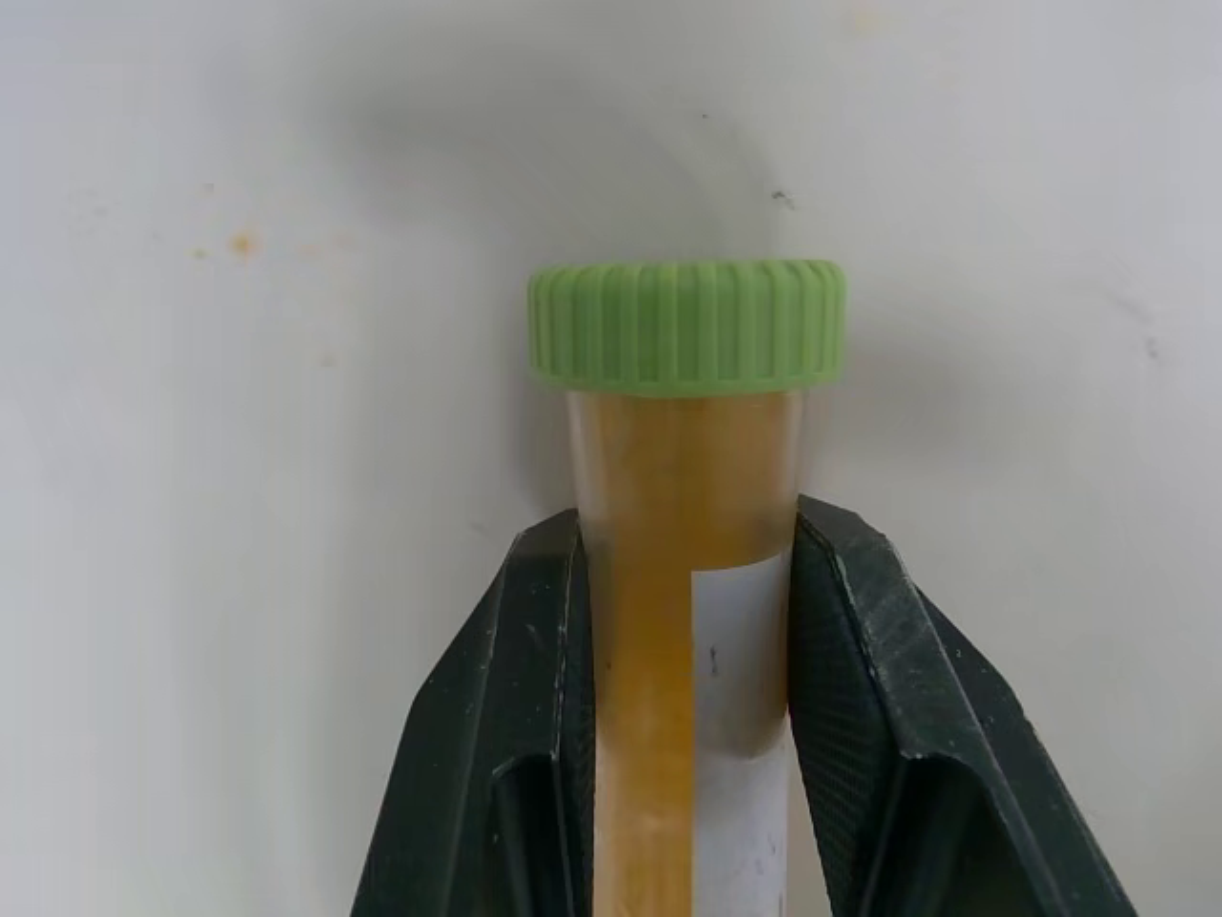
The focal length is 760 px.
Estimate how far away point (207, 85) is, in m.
0.10
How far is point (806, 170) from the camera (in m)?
0.09
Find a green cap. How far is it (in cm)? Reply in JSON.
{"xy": [669, 329], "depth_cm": 7.1}
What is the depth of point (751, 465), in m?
0.08
